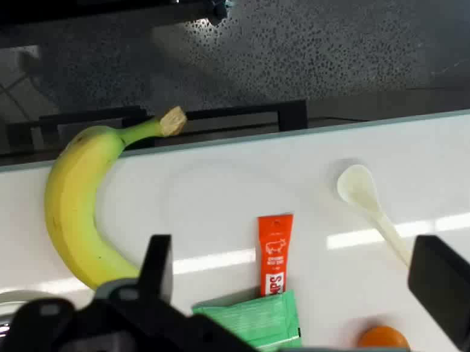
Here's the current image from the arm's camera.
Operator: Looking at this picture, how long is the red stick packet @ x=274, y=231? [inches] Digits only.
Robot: 3.0
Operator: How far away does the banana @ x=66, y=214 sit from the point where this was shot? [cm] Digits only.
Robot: 36.4
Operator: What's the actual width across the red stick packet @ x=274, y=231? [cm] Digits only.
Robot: 3.0
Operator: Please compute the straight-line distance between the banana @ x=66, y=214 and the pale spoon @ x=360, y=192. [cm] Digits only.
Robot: 27.6
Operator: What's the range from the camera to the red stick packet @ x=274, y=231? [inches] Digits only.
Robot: 16.9
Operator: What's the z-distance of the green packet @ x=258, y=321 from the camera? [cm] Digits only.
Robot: 42.7
